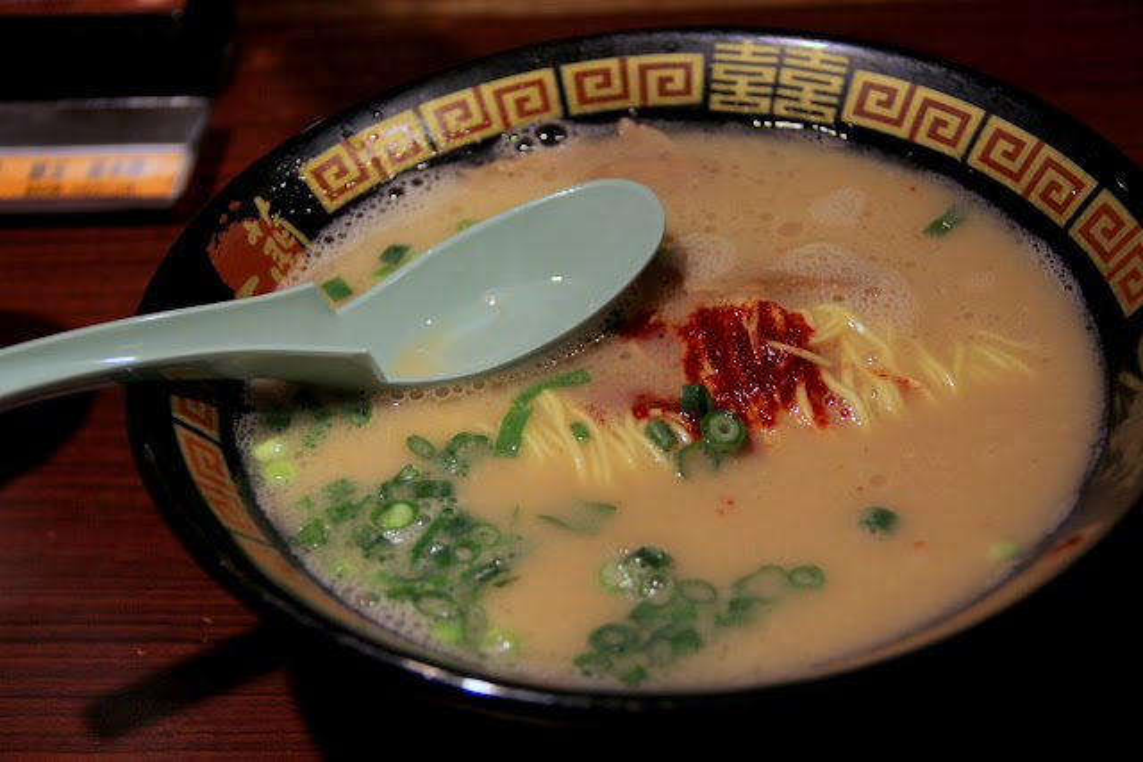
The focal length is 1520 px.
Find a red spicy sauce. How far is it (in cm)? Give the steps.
Pixel: (747, 363)
Edge pixels: (622, 334), (847, 407)
Size in pixels = √((847 − 622)² + (407 − 334)²) = 237 px
Physical size ≈ 4.8 cm
Depth = focal length × physical size ÷ size in pixels = 1520 × 4.8 ÷ 237 = 30.8 cm
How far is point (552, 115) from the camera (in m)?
0.36
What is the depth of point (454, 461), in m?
0.30
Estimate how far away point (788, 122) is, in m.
0.36
